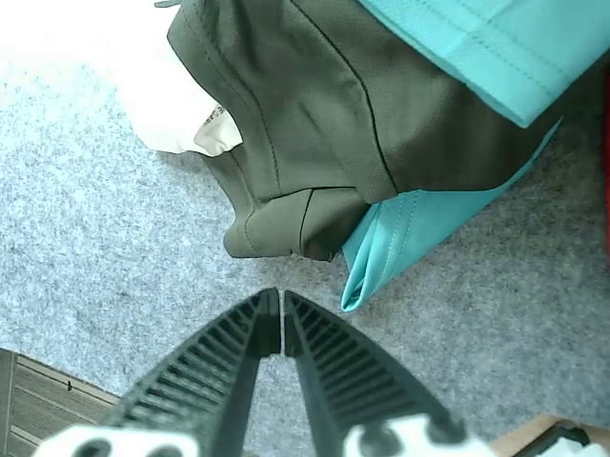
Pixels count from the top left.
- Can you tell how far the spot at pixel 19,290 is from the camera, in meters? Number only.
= 0.296
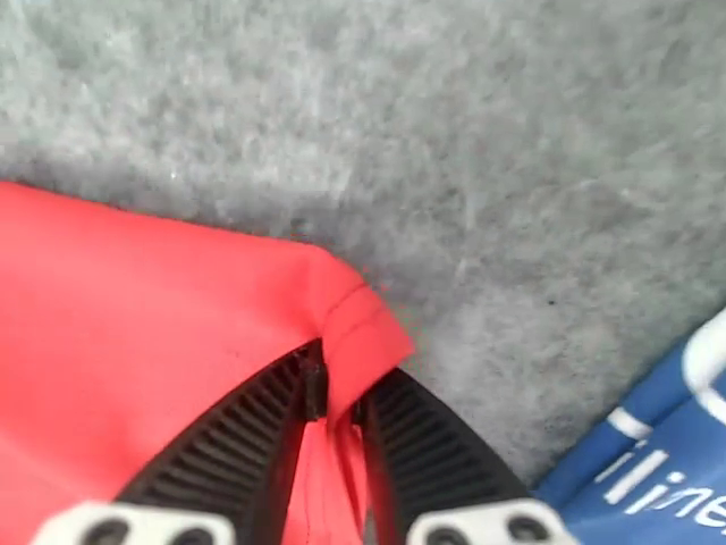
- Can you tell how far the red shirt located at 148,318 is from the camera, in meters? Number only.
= 0.135
